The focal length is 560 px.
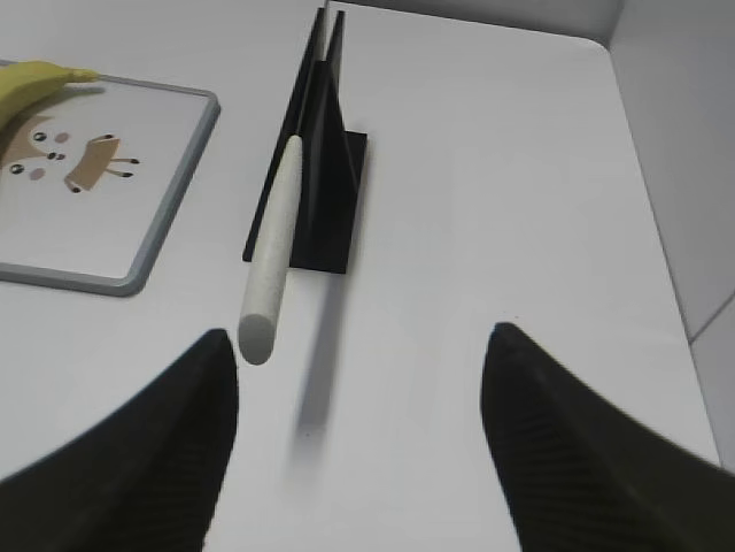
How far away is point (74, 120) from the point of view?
1.579ft

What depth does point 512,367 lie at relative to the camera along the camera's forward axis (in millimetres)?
102

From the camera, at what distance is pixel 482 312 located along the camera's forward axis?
1.357 feet

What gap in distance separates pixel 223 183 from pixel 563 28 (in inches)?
17.35

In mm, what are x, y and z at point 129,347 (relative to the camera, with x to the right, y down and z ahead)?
(-157, 61, 370)

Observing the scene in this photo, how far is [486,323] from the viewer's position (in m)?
0.408

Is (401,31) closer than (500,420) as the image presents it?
No

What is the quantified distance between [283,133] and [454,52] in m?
0.339

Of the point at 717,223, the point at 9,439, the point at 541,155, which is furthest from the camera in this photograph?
the point at 541,155

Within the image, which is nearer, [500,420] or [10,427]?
[500,420]

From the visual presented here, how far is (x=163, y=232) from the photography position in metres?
0.430

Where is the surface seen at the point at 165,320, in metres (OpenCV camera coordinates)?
(-0.139, 0.045, 0.385)

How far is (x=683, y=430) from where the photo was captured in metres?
0.373

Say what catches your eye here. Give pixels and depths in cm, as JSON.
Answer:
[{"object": "handle", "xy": [275, 260], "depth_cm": 28.2}]

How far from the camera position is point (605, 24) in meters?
0.641

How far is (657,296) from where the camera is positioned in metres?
0.437

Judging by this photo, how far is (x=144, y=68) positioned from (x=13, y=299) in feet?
0.867

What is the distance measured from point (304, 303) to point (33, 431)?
0.590ft
